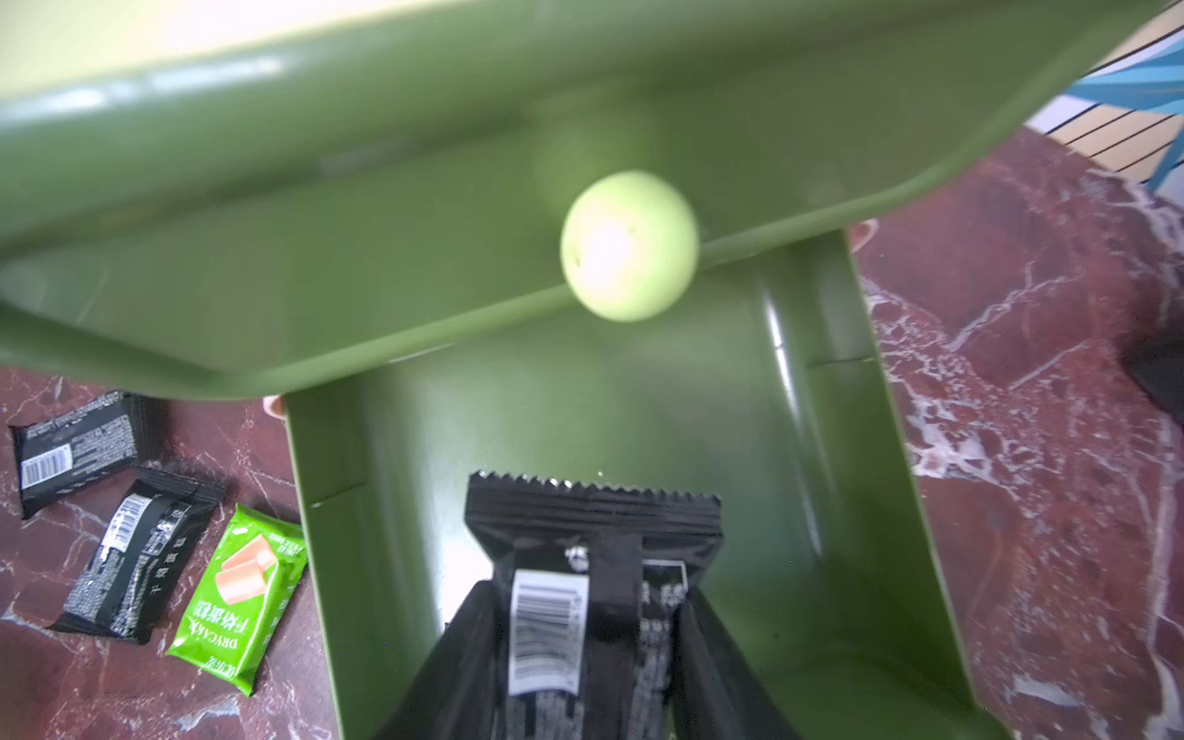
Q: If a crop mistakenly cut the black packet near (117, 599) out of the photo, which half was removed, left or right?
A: left
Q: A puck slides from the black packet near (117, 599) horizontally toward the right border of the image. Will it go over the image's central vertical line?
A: yes
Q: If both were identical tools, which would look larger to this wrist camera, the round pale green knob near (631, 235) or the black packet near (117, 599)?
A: the round pale green knob
